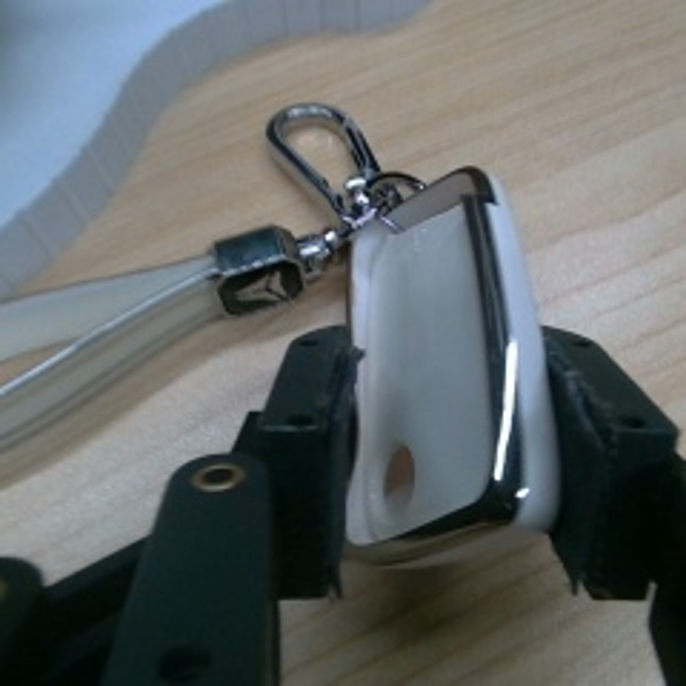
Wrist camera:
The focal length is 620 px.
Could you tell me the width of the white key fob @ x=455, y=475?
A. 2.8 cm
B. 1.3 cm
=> A
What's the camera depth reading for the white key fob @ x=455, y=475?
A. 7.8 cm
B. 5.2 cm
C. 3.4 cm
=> A
